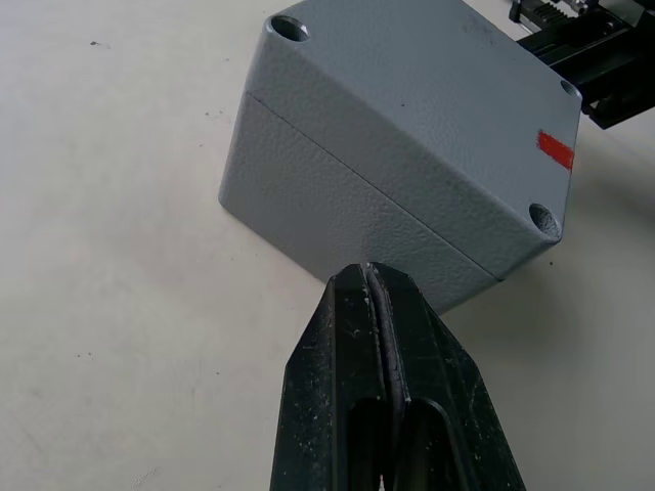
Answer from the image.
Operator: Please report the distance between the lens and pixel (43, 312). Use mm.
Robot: The camera is 90 mm from pixel (43, 312).
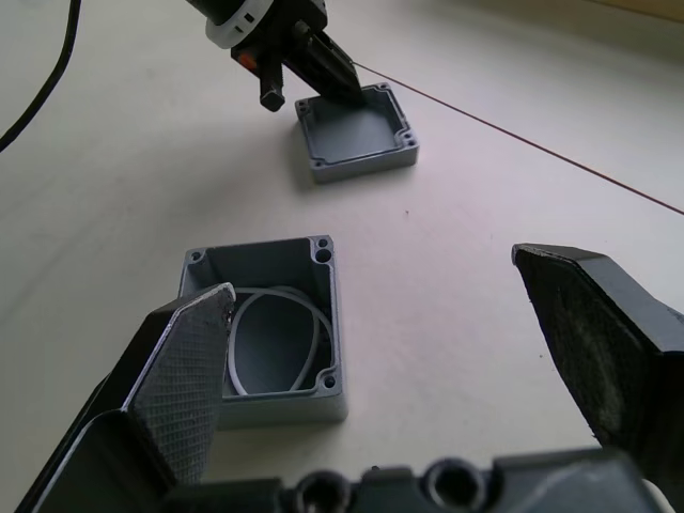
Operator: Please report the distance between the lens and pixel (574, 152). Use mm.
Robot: The camera is 285 mm from pixel (574, 152).
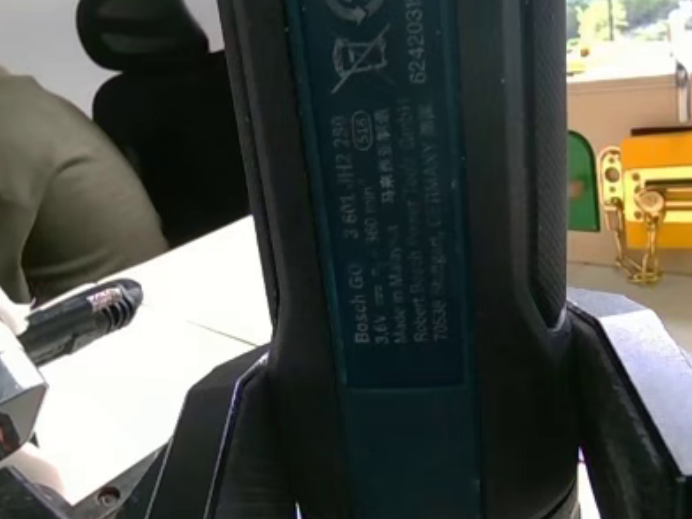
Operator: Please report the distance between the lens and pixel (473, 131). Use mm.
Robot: The camera is 65 mm from pixel (473, 131).
